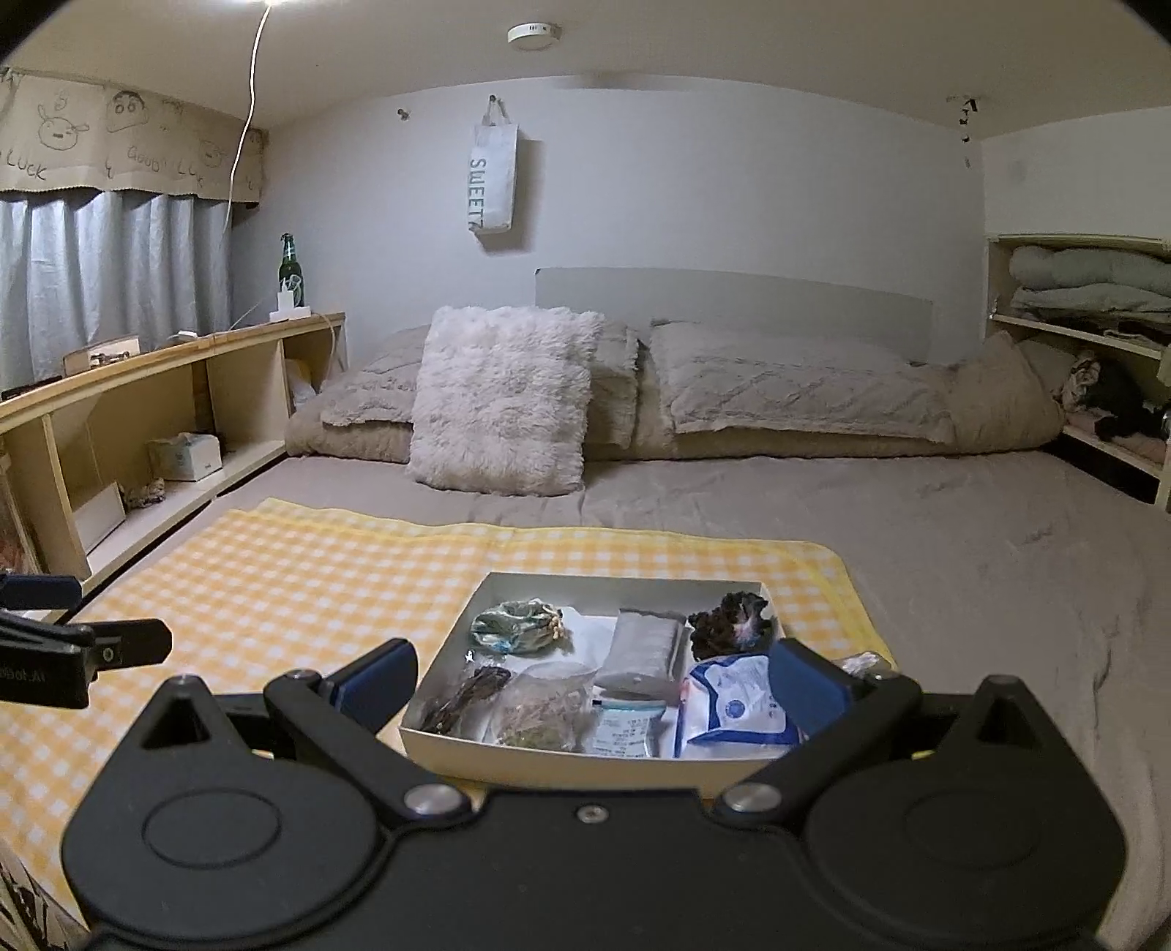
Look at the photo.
On a slide of this picture viewed from its printed side, which way from the dark purple scrunchie at (x=732, y=622) is the teal scrunchie at (x=517, y=626), right or left? Answer in JSON. Answer: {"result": "left"}
After rotating this photo by 360 degrees, is the teal scrunchie at (x=517, y=626) to the right or left of the blue-white packet at (x=732, y=710)? Answer in JSON. Answer: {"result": "left"}
